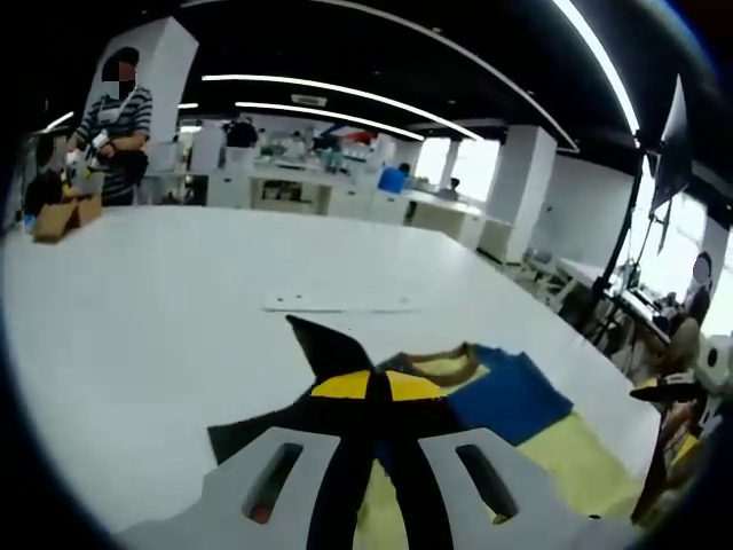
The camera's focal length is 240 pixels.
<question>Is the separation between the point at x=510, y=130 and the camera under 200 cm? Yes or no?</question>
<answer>no</answer>
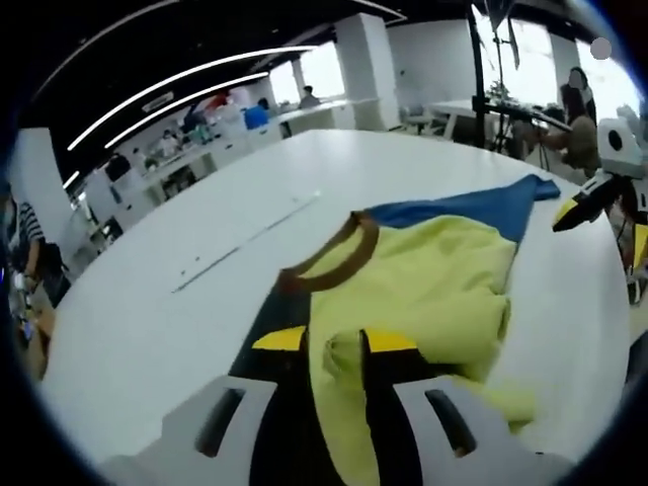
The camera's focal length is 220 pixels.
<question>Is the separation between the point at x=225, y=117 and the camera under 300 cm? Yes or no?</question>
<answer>yes</answer>
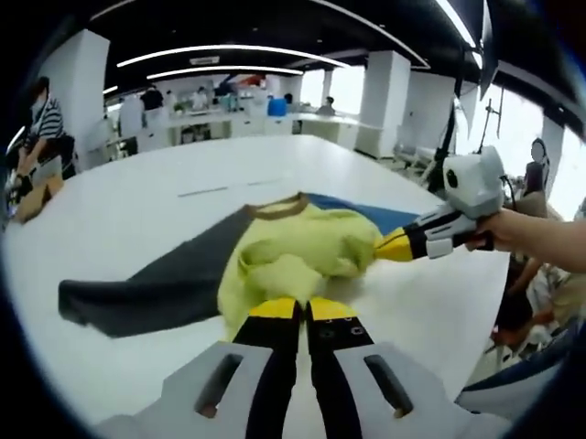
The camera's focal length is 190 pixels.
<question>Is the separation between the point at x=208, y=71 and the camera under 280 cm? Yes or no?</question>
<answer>no</answer>
